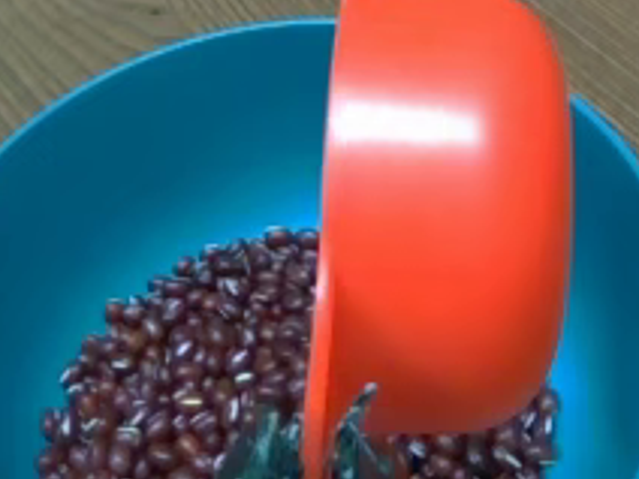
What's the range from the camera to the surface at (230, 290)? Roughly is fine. Approximately 28 cm.
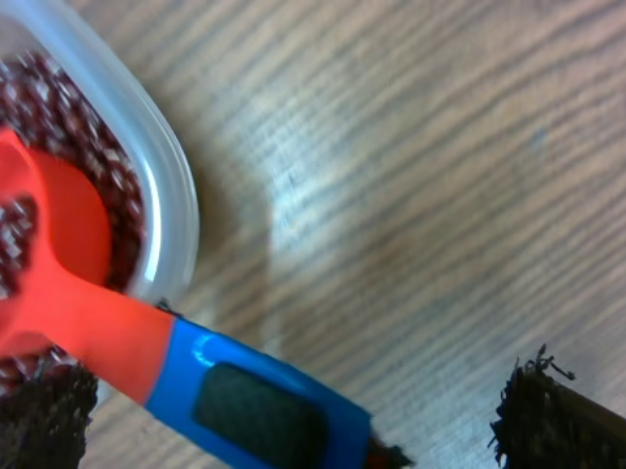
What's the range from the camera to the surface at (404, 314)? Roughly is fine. Approximately 17 cm.
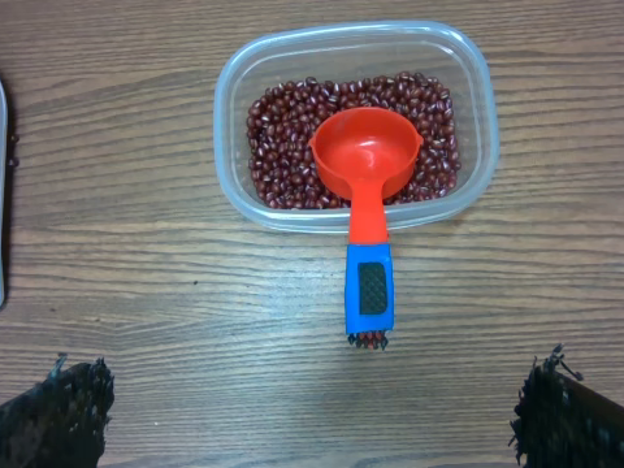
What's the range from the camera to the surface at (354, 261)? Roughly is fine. Approximately 21 cm.
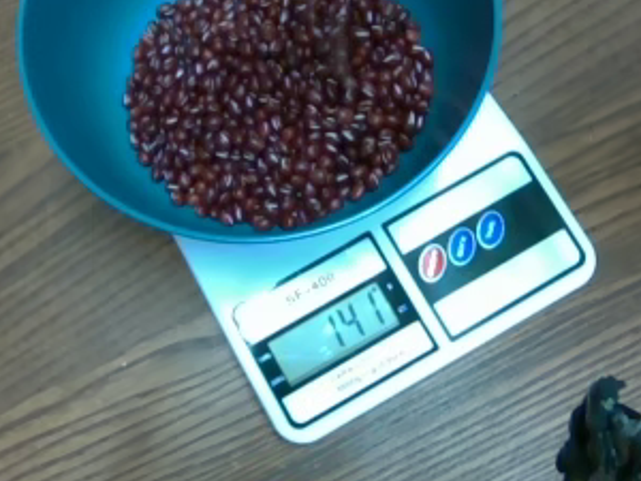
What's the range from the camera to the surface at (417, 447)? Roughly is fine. Approximately 30 cm.
